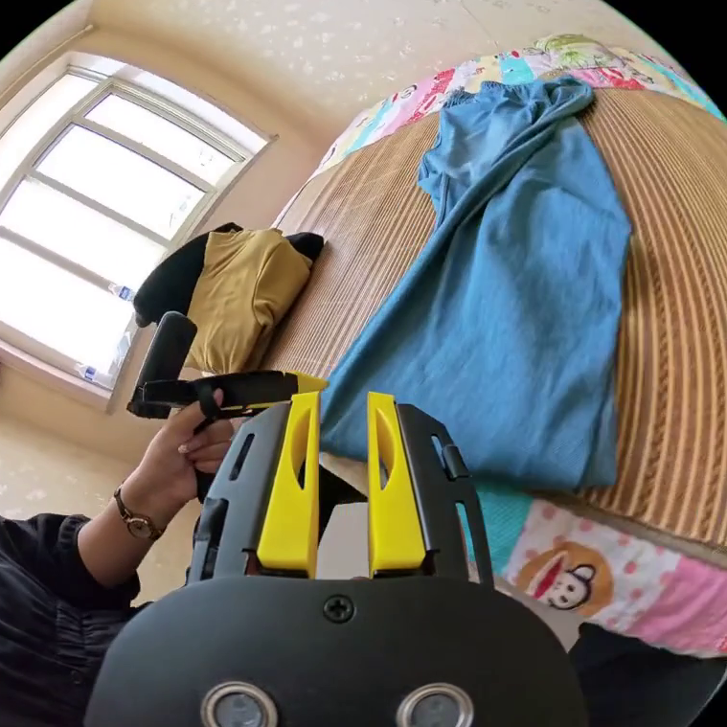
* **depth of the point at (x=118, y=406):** 102.8 cm.
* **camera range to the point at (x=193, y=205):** 133.7 cm.
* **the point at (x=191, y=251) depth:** 56.6 cm.
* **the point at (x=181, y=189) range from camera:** 126.8 cm.
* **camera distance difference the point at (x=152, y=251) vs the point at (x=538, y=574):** 108.9 cm.
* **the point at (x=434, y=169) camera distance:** 40.4 cm.
